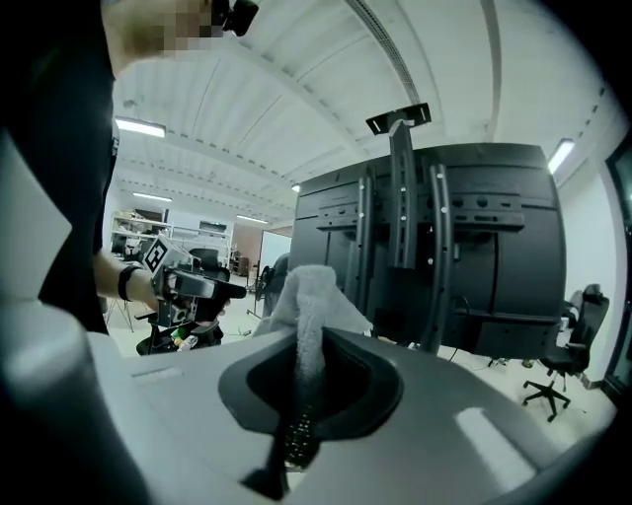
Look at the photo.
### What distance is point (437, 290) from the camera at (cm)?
Depth: 27.8 cm.

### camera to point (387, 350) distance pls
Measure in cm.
6.2 cm.

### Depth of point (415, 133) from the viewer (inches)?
About 53.2 in from the camera.

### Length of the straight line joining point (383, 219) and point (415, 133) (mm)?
My estimate is 1934 mm.

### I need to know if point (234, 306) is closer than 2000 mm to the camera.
no

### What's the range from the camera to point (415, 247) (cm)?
Roughly 35.8 cm.

